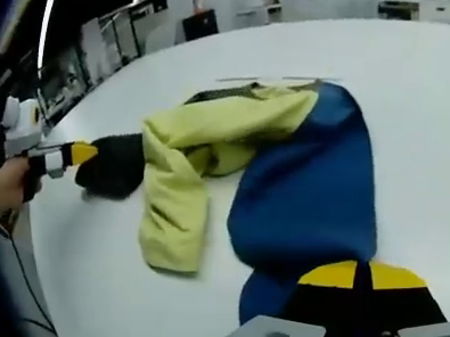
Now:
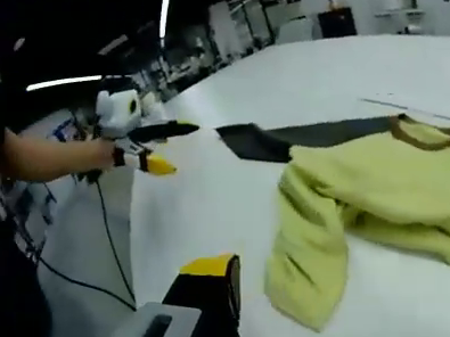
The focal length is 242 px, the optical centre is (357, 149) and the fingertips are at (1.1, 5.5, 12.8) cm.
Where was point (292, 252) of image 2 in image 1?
[153, 200]
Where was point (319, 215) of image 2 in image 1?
[168, 159]
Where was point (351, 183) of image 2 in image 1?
[192, 126]
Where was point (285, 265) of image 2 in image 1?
[153, 220]
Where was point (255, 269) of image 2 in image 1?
[131, 239]
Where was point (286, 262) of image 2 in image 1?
[152, 216]
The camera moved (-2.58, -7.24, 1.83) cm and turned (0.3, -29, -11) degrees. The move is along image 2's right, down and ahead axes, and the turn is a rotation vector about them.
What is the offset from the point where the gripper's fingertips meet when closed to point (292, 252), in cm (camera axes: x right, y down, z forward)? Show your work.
In image 1: (153, 200)
Lens distortion: too large to triangulate
Depth by eye ≈ 19.6 cm
Right of the camera ≈ -5.8 cm
Down from the camera ≈ 9.1 cm
Offset = (right, down, depth) − fingertips = (-5.8, 9.1, 19.6) − (1.1, 5.5, 12.8) = (-6.9, 3.6, 6.8) cm
If I closed now, would that point be between the fingertips? no
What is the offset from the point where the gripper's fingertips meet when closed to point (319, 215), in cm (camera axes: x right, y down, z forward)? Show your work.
In image 1: (168, 159)
Lens distortion: too large to triangulate
Depth by eye ≈ 21.3 cm
Right of the camera ≈ -3.5 cm
Down from the camera ≈ 6.0 cm
Offset = (right, down, depth) − fingertips = (-3.5, 6.0, 21.3) − (1.1, 5.5, 12.8) = (-4.6, 0.5, 8.5) cm
If I closed now, would that point be between the fingertips? no
